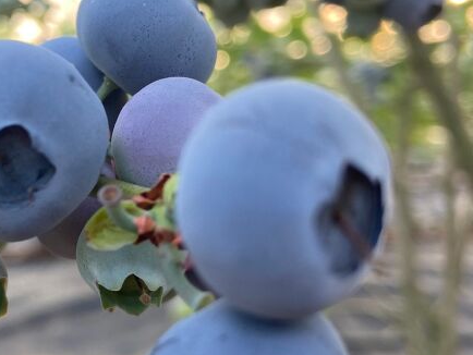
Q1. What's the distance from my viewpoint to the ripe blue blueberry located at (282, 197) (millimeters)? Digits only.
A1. 91

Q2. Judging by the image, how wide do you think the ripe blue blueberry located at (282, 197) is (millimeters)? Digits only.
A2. 16

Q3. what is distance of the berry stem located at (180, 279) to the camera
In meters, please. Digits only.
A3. 0.101

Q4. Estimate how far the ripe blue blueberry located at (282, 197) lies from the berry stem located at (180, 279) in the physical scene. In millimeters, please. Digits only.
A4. 15

